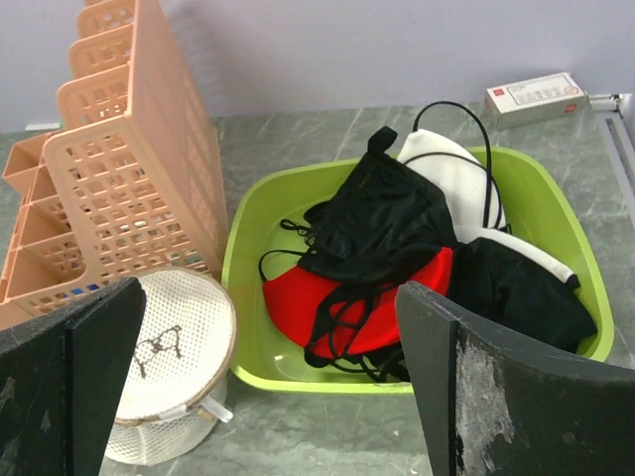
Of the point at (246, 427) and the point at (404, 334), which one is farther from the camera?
the point at (246, 427)
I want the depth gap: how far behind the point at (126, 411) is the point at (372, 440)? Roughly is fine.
7cm
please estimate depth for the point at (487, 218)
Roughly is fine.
47cm
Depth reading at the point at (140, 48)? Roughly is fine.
41cm
